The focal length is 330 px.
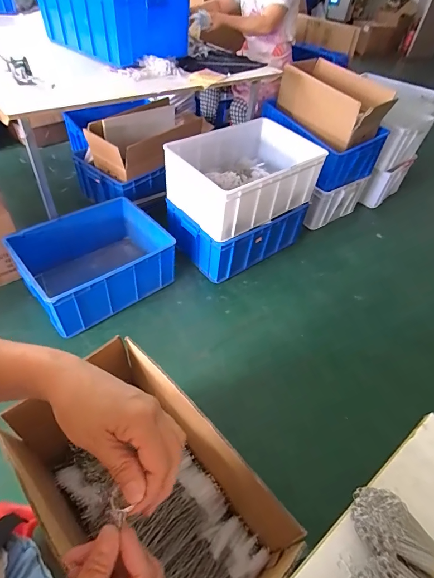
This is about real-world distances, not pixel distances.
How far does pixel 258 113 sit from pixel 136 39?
2.226ft

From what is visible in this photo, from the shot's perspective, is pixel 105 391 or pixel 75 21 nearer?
pixel 105 391

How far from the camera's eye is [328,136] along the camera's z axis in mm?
1605

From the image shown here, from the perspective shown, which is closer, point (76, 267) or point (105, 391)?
point (105, 391)

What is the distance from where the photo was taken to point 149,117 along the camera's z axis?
1.745 m

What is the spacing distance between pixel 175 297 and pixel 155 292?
9.6 centimetres

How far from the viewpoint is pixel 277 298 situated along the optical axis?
1.513m

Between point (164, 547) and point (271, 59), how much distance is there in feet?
7.096

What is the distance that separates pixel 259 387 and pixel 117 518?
98.6 cm

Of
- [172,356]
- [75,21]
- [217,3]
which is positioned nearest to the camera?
[172,356]

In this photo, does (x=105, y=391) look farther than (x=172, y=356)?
No

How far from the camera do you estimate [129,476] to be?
24.8 cm

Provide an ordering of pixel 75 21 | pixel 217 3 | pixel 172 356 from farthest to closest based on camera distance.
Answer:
1. pixel 217 3
2. pixel 75 21
3. pixel 172 356

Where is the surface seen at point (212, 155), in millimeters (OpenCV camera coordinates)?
(-19, -605, 1497)

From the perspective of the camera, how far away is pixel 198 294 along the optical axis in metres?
1.459

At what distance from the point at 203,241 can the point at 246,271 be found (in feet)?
0.881

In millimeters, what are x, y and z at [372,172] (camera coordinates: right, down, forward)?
(851, -641, 1820)

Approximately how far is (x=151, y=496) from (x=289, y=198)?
4.508 ft

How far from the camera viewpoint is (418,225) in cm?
188.4

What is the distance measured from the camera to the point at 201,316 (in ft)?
4.557

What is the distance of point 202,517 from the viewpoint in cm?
75.4

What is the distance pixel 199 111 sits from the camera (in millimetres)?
2023

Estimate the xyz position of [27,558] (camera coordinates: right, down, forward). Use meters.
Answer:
(-0.209, 0.298, 0.366)
